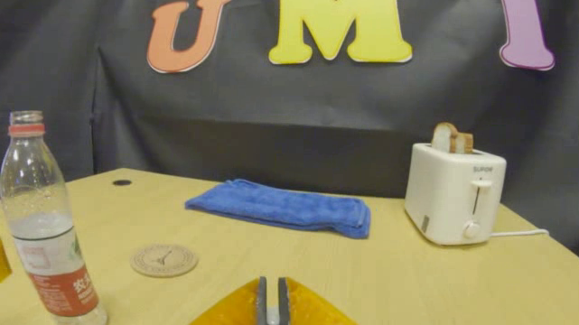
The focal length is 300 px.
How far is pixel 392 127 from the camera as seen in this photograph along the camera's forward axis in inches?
24.38

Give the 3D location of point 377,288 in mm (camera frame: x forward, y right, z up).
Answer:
(309, 107, -174)

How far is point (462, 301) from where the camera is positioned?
0.842 ft

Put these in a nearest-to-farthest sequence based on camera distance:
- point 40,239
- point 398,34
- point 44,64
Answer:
point 40,239, point 398,34, point 44,64

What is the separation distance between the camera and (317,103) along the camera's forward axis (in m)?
0.68

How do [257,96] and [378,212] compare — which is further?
[257,96]

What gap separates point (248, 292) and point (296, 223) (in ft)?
1.25

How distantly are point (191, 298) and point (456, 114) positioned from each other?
628 millimetres

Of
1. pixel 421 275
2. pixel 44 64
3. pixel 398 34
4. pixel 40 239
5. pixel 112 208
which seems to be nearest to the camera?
pixel 40 239

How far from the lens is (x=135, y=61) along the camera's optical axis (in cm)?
86.6

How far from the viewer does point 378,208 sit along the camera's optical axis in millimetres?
616

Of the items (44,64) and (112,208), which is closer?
(112,208)

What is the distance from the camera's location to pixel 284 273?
0.35 meters

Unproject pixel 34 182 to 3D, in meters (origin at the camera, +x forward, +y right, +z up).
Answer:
(0.153, -0.190, -0.019)

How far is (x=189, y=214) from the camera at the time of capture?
0.54 metres

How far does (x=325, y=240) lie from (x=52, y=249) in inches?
15.25

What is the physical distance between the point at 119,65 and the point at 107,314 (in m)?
0.99

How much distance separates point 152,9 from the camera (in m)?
0.87

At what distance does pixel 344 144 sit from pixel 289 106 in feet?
0.57

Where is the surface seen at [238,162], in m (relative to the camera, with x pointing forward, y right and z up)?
(0.776, -0.137, 0.001)

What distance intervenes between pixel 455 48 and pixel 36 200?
2.452 feet

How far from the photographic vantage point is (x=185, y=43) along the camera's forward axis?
81.0 centimetres
